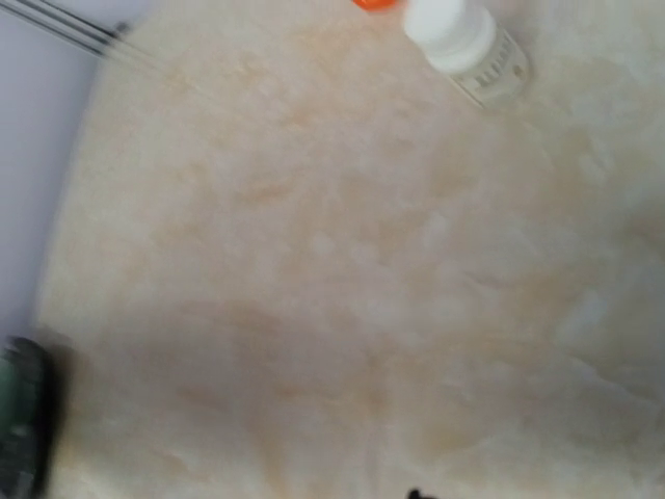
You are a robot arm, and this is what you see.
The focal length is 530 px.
How far off is the labelled white bottle located at <468, 41> from whoever took this picture?
Roughly 200 mm from the viewpoint.
Need the farther of the surface at <491, 72> and the surface at <238, 145> from the camera.
That's the surface at <238, 145>.
Camera-to-surface at <229, 165> range?
Its depth is about 394 mm.
